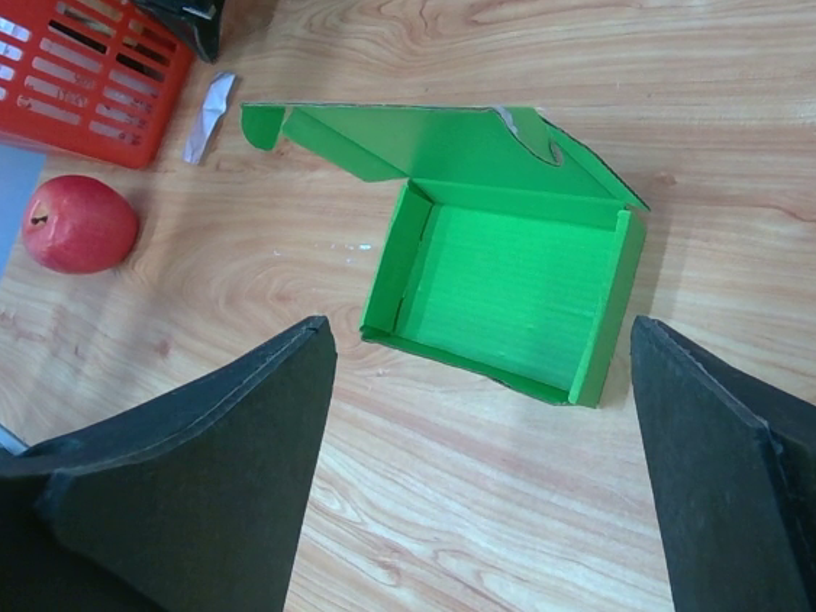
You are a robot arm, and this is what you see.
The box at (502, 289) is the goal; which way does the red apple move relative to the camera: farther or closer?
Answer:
closer
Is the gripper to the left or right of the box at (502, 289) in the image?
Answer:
left
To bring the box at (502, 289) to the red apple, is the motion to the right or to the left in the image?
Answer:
left
